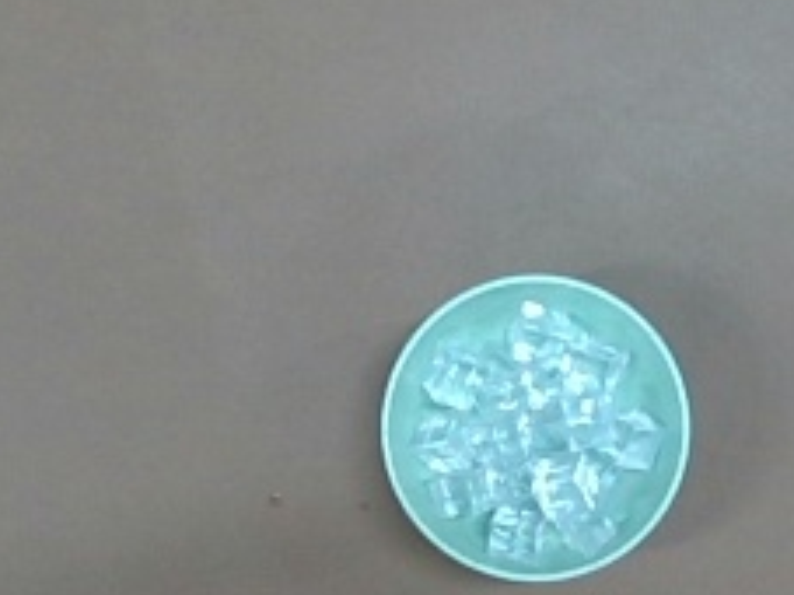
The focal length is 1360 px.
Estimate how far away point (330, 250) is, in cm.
63.5
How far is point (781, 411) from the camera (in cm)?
63.8
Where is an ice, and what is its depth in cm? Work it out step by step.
Pixel: (536, 435)
Opposite edges: (429, 365), (620, 500)
Span in the image = √((620 − 429)² + (500 − 365)²) = 234 px
Actual span ≈ 10.4 cm
Distance = focal length × actual span / span in the image = 1360 × 10.4 / 234 = 60.4 cm
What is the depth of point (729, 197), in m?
0.63
